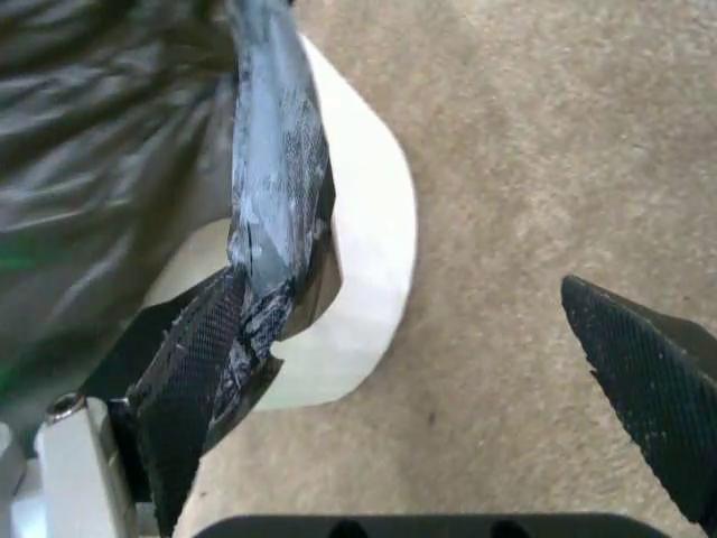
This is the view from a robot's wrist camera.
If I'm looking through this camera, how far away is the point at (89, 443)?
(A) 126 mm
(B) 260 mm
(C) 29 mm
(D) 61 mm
(D)
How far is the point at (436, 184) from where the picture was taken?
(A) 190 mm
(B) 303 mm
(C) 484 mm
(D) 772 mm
(B)
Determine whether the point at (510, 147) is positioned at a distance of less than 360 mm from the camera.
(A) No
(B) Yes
(B)
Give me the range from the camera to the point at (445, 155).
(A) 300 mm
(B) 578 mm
(A)
